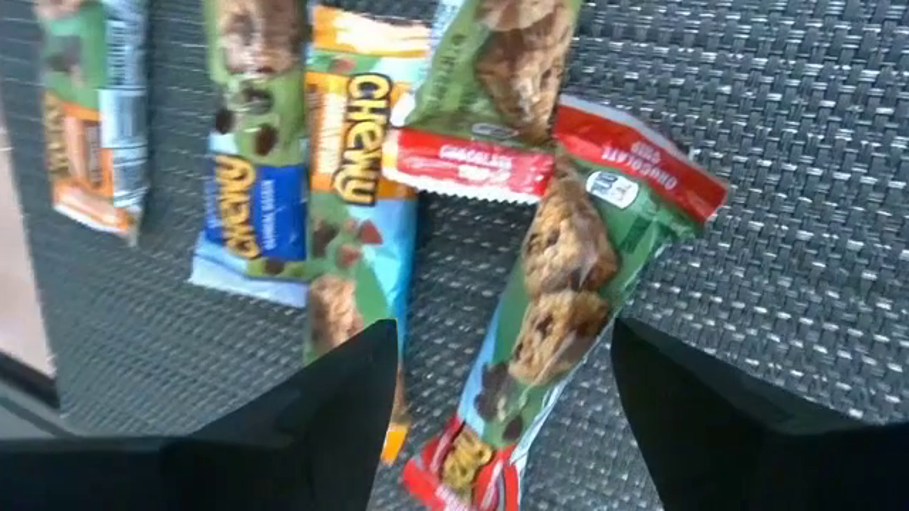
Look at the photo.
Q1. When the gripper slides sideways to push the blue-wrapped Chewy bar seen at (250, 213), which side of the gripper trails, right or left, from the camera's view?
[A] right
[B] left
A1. [A] right

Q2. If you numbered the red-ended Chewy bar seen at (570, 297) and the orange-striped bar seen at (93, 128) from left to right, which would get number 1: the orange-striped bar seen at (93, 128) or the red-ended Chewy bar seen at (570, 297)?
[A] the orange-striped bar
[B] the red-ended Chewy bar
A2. [A] the orange-striped bar

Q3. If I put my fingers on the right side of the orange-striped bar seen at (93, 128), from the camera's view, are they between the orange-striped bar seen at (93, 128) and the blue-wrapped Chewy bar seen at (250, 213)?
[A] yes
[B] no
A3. [A] yes

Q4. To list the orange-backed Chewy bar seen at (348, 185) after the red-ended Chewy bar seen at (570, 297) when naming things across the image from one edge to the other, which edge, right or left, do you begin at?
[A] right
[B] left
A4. [A] right

